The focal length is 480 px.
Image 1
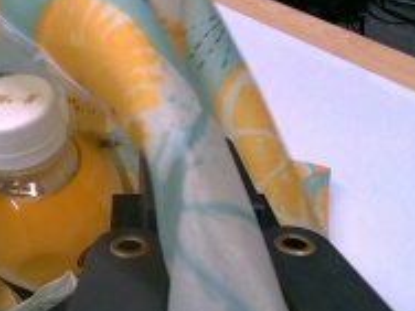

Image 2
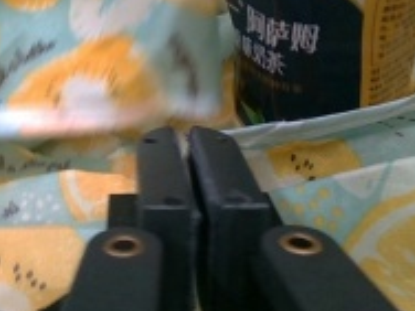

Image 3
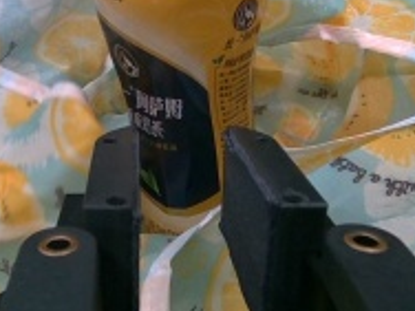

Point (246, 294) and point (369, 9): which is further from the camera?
point (369, 9)
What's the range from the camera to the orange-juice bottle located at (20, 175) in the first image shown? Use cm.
14.8cm
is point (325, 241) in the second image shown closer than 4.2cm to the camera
nope
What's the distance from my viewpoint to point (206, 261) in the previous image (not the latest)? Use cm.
8.0cm
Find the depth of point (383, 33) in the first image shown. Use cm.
176.0cm
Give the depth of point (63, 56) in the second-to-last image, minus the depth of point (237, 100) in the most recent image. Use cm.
-3.7cm
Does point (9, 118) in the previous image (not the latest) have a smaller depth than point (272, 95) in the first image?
yep
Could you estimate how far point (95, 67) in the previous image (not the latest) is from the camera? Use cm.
13.7cm
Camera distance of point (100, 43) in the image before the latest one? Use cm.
14.0cm
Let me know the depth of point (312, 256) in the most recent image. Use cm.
7.8cm
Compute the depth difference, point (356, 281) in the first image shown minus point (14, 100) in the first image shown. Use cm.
-7.4cm
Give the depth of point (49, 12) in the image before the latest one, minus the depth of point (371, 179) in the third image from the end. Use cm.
-19.8cm
